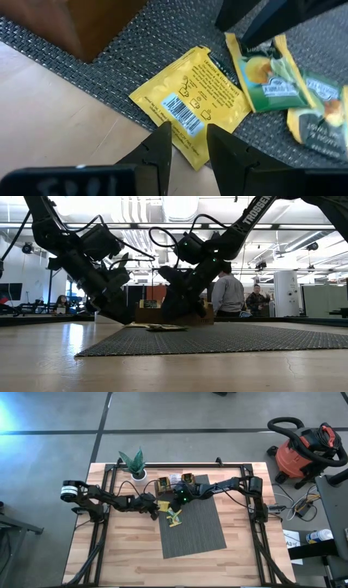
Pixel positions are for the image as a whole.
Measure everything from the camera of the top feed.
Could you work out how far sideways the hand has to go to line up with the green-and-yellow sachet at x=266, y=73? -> Right: 6.6 centimeters.
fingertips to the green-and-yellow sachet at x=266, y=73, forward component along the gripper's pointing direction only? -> 4.9 centimeters.
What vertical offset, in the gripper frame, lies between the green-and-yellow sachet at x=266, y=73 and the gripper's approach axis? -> Up: 2.6 centimeters.
